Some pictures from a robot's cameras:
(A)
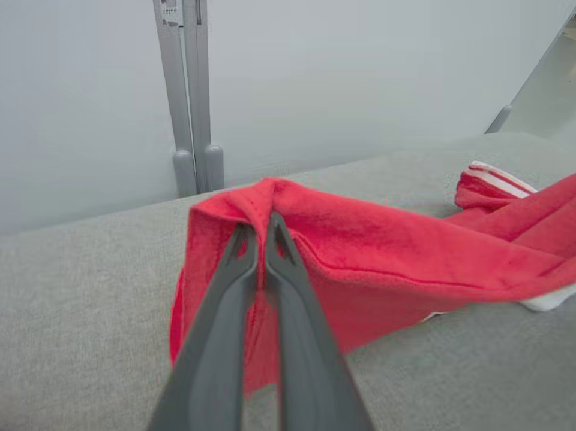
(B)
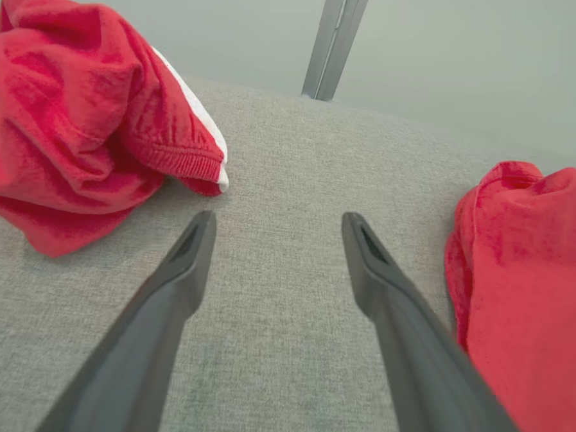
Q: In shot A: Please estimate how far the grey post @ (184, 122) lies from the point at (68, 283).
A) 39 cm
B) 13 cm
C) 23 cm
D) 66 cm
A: A)
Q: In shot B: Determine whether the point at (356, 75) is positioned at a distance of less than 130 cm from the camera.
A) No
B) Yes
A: B)
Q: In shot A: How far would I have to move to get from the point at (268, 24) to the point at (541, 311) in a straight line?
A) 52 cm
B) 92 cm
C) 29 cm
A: A)
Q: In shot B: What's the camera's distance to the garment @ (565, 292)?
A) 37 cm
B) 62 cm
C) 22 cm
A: C)
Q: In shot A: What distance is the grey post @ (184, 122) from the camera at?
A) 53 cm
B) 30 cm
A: A)
